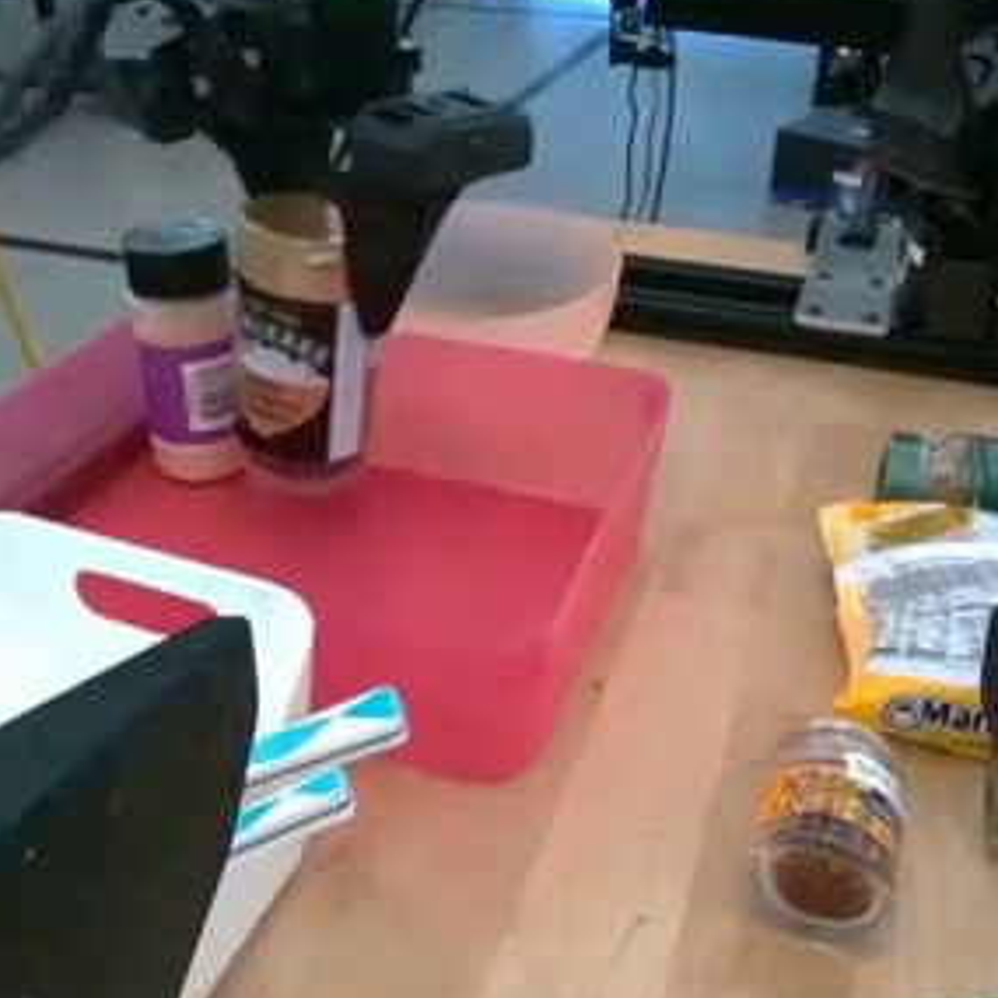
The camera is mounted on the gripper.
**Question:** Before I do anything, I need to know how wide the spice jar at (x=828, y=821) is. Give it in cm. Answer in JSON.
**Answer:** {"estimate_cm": 3.9}

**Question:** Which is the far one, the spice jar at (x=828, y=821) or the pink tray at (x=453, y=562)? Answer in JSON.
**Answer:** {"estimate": "pink tray"}

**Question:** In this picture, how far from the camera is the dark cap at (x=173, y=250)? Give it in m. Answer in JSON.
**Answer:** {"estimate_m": 0.470}

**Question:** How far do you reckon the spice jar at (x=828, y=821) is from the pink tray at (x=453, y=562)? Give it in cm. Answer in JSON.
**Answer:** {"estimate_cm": 20.5}

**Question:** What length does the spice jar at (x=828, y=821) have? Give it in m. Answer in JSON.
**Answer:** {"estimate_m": 0.058}

